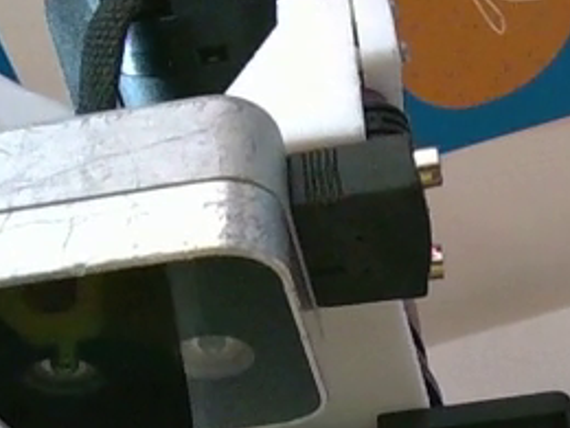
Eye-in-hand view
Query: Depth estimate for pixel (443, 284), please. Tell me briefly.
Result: Looks like 742 mm.
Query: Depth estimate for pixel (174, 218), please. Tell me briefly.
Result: Looks like 92 mm.
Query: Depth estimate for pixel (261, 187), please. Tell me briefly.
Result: Looks like 94 mm.
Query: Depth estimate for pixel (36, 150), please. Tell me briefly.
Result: Looks like 102 mm.
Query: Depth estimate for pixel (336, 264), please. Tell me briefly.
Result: Looks like 103 mm.
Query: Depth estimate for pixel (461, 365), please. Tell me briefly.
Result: Looks like 639 mm.
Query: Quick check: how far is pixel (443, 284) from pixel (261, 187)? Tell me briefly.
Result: Just about 666 mm.
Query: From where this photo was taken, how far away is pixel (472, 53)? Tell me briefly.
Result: Somewhere near 672 mm.
